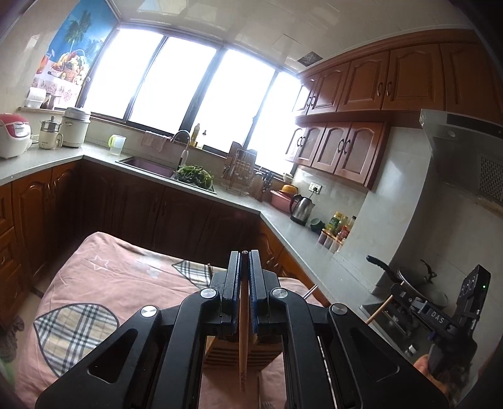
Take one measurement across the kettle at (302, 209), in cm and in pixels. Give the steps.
Physical size ≈ 19.1 cm
Edges: (290, 203), (310, 213)
Size in pixels = √((310 − 290)² + (213 − 203)²) = 22 px
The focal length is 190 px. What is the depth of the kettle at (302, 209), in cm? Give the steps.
Depth = focal length × physical size / size in pixels = 190 × 19.1 / 22 = 165.0 cm
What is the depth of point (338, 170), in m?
1.151
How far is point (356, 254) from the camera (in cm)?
90.5
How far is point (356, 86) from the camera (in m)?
0.943
